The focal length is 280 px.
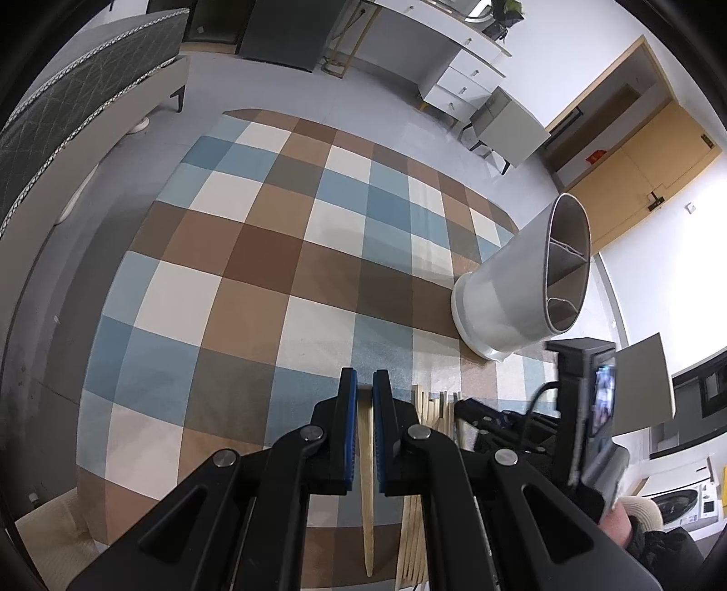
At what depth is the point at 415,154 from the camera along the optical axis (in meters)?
1.135

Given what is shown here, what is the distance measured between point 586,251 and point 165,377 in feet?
1.349

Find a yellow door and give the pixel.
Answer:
(636, 150)

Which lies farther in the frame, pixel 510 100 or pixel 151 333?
pixel 510 100

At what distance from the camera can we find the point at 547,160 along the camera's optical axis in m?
2.898

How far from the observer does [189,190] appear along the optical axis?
0.754 feet

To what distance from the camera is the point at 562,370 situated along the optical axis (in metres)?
0.131

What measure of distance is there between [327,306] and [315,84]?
4.860 feet

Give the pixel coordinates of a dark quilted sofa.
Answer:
[68,113]

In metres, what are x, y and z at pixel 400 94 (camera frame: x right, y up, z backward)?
(0.259, 1.452, -1.470)

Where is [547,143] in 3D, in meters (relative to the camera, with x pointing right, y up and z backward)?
(2.757, 2.481, -2.937)

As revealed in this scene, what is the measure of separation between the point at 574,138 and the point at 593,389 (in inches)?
171.65

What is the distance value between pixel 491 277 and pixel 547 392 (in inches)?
9.17

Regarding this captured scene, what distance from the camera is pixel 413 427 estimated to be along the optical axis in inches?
3.07

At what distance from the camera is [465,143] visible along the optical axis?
4.975 feet

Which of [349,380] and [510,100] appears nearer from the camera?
[349,380]

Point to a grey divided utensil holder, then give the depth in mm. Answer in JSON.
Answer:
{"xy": [527, 291], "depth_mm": 211}

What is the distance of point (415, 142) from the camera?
120.2cm

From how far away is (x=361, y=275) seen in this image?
0.905ft

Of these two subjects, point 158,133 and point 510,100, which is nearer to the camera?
point 158,133

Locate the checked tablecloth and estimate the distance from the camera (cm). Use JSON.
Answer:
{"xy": [255, 282], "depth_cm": 22.7}
